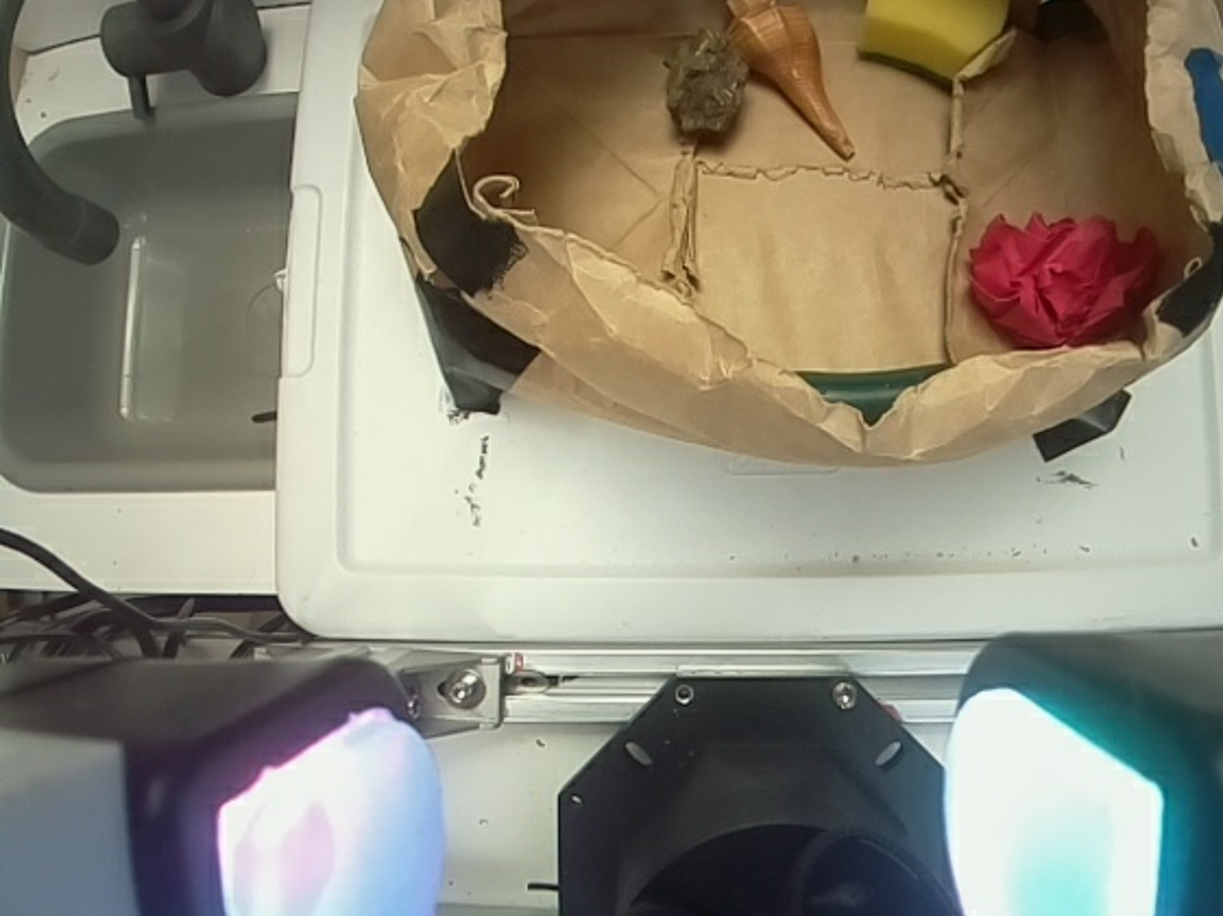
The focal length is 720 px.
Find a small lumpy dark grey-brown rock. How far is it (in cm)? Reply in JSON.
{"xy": [705, 66], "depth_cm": 26.8}
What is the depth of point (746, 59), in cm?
28.4
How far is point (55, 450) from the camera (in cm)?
29.8
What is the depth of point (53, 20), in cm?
31.1
